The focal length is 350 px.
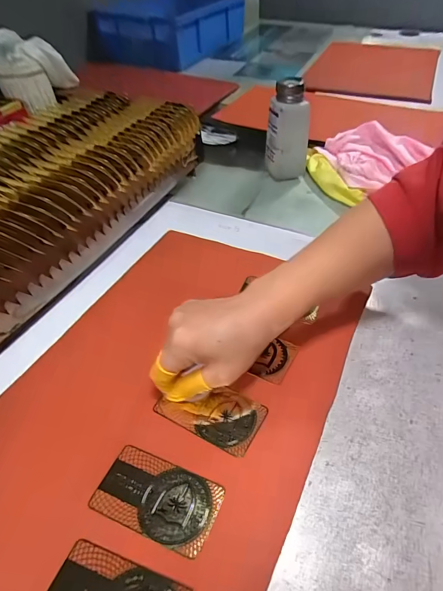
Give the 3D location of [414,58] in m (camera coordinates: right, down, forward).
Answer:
(0.510, -0.615, 0.960)

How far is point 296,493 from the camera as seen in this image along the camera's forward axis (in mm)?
236

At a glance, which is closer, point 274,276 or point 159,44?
point 274,276

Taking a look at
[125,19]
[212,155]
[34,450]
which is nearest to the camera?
[34,450]

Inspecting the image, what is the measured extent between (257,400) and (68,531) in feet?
0.527

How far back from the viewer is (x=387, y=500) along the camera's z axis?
0.752 ft

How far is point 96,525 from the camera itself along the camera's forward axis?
0.739 ft

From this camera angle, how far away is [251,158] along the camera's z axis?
2.126 feet

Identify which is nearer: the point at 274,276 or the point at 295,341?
the point at 274,276

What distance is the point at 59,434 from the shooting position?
273 mm

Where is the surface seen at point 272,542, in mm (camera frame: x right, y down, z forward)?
(35, 167, 216)

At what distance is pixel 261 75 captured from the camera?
0.946m

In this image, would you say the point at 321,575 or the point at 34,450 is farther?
the point at 34,450

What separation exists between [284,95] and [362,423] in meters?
0.449

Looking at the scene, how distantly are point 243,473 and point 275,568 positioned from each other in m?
0.062

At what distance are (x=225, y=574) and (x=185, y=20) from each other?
114.8cm

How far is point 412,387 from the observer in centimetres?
29.4

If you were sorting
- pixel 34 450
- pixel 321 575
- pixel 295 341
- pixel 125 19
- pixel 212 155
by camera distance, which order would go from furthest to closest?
pixel 125 19
pixel 212 155
pixel 295 341
pixel 34 450
pixel 321 575

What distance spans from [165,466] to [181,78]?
2.831 ft

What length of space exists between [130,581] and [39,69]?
34.11 inches

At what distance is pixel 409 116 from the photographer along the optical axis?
70.9cm

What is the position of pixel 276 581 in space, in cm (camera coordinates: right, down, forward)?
(3.5, 18.1, 20.1)

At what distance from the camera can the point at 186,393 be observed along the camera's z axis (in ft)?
0.913
